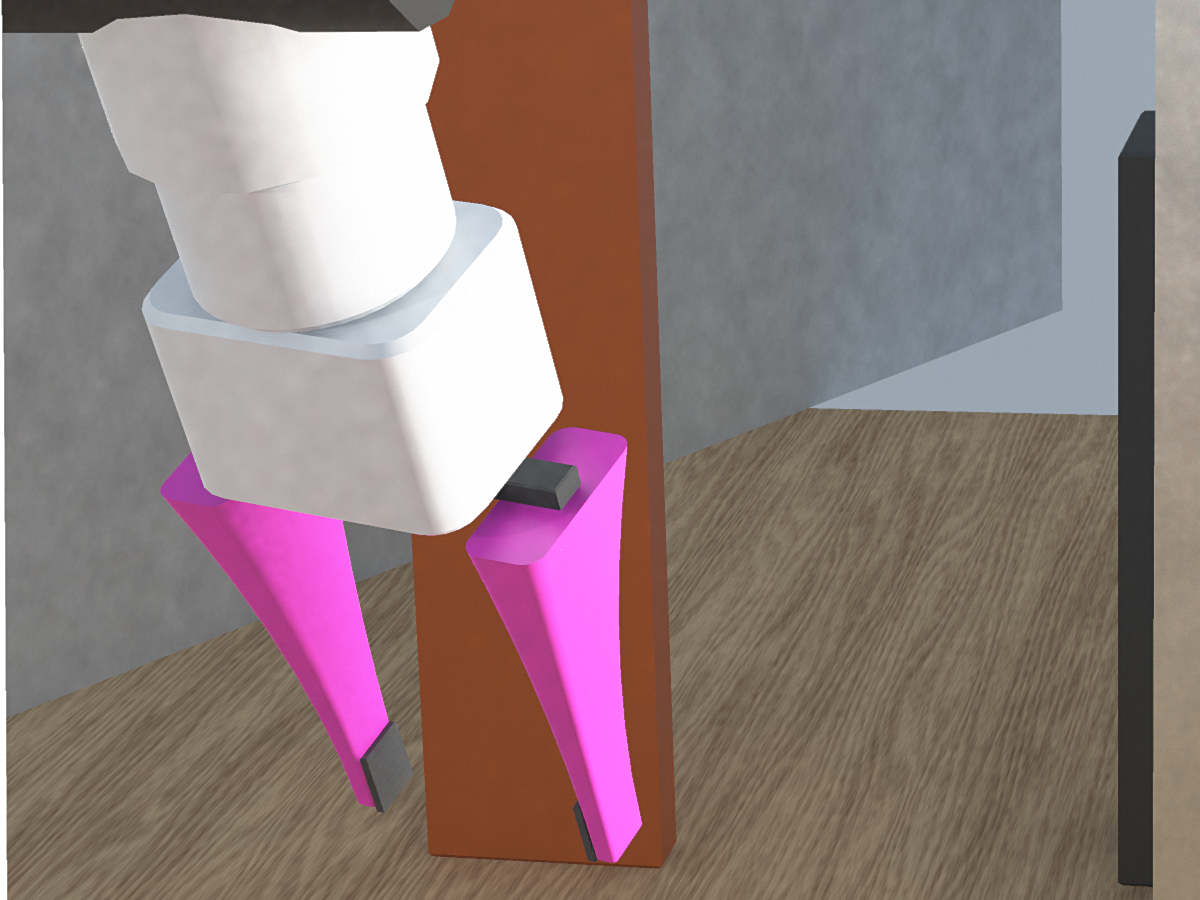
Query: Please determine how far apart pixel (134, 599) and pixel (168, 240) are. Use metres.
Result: 0.40 m
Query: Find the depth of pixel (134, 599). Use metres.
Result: 3.88 m
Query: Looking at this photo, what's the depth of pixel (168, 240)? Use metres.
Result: 3.84 m
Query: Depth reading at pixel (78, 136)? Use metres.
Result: 3.72 m
